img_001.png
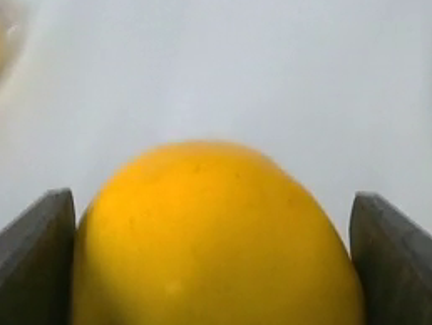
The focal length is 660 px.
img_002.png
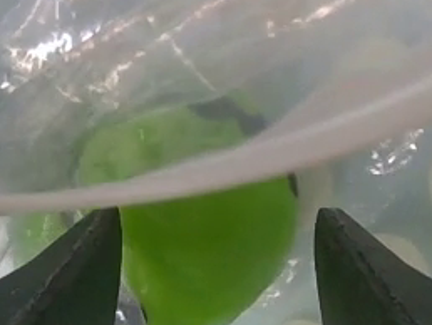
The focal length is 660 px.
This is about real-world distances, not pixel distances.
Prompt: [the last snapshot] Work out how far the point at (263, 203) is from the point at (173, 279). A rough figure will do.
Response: around 3 cm

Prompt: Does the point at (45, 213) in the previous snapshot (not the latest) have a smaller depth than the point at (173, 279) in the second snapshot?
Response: yes

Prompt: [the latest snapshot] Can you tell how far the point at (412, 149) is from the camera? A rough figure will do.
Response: around 21 cm

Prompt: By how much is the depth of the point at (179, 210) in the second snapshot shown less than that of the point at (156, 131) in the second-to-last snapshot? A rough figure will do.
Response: 28 cm

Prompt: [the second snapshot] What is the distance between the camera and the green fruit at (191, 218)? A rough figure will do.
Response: around 18 cm

